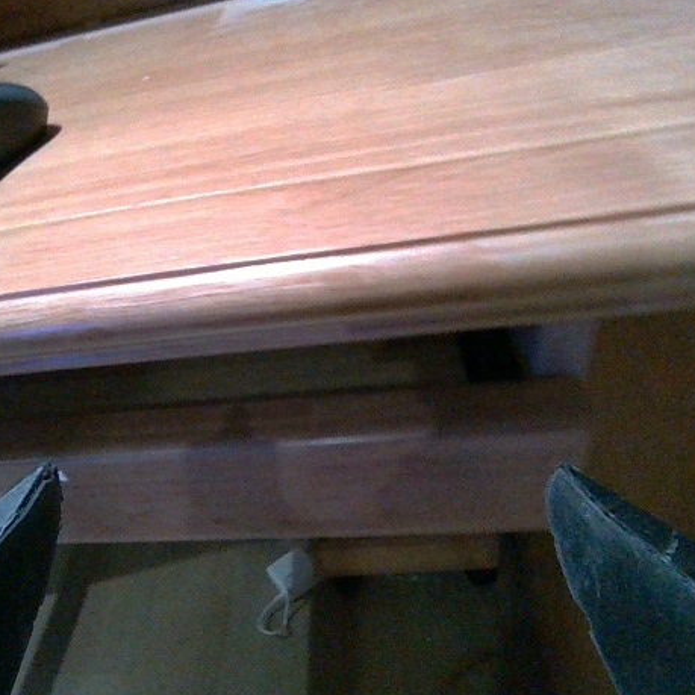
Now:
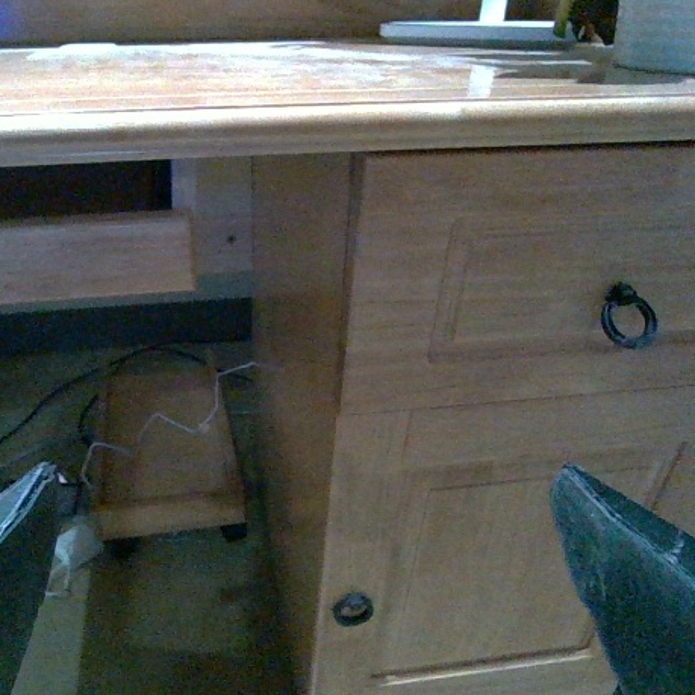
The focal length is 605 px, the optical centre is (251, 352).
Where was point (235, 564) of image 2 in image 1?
[484, 616]
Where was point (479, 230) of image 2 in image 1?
out of view
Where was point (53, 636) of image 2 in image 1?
[277, 684]
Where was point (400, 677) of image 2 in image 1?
out of view
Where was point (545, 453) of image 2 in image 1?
out of view
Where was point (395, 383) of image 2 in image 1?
out of view
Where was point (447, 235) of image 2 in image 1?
out of view
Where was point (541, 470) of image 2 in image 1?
out of view
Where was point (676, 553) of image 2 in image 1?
on the gripper
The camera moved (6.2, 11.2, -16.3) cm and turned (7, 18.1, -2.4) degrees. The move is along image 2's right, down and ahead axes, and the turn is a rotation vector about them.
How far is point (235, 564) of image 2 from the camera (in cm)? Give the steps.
In image 1: (484, 616)
Lens distortion: small
With the camera's turn undone = (484, 616) rotated by (-7, -18.1, 2.4) degrees = (277, 694)
Parallax in y = 694 - 564 = 130 px
Pixels from centre = 694 - 352 = 342 px
Depth = (focal length × move down - pixels from centre × move ahead) / parallax = (605 × 11.2 - 342 × (-16.3)) / 130 = (6776 - (-5574.6)) / 130 = 12350.6 / 130 = 95.0 cm
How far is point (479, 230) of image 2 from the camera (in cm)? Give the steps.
In image 1: out of view, so can't triangulate
Estimated depth ≈ 38.4 cm
